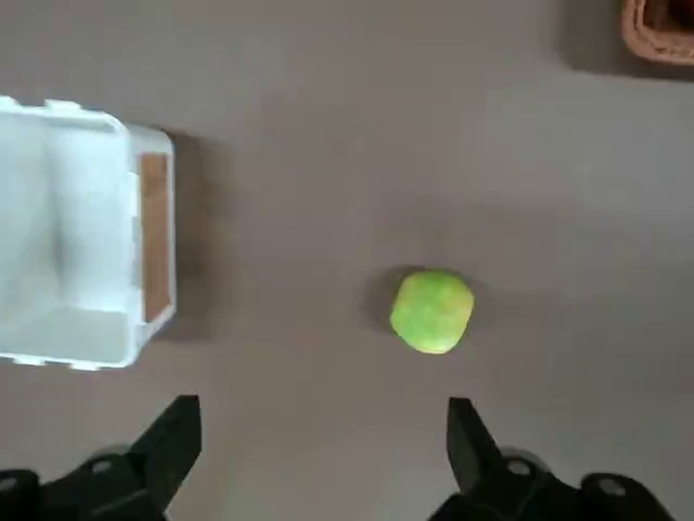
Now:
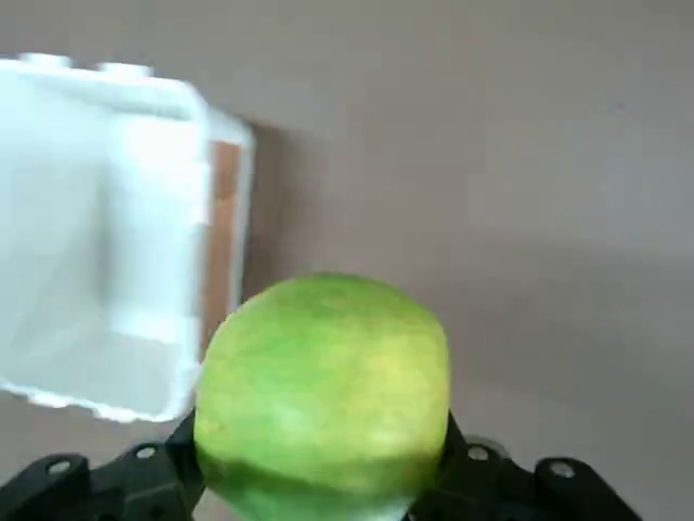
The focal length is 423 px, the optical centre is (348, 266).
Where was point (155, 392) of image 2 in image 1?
[113, 347]
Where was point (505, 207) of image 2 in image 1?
[369, 190]
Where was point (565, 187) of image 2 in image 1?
[410, 172]
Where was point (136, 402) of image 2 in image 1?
[99, 355]
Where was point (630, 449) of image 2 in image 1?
[475, 360]
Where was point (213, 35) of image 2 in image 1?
[131, 65]
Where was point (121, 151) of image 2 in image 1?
[65, 161]
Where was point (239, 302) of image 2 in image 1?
[175, 276]
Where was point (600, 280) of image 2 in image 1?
[442, 239]
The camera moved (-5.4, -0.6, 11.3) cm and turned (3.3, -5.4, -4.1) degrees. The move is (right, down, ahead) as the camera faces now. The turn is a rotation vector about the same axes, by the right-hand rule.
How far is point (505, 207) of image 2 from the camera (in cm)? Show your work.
Same point in image 1: (369, 190)
Lens distortion: small
With the camera's turn undone = (369, 190) rotated by (-3.3, 5.4, 4.1) degrees = (413, 217)
Disparity in x = 413 - 505 = -92 px
Pixels from centre = 413 - 348 = 65 px
Depth = (focal length × move right - pixels from centre × move ahead) / disparity = (423 × (-5.4) - 65 × 11.3) / (-92) = (-2284.2 - 734.5) / (-92) = -3018.7 / (-92) = 32.8 cm
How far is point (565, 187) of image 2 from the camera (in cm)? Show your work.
Same point in image 1: (410, 172)
Lens distortion: small
With the camera's turn undone = (410, 172) rotated by (-3.3, 5.4, 4.1) degrees = (456, 202)
Disparity in x = 456 - 565 = -109 px
Pixels from centre = 456 - 348 = 108 px
Depth = (focal length × move right - pixels from centre × move ahead) / disparity = (423 × (-5.4) - 108 × 11.3) / (-109) = (-2284.2 - 1220.4) / (-109) = -3504.6 / (-109) = 32.2 cm
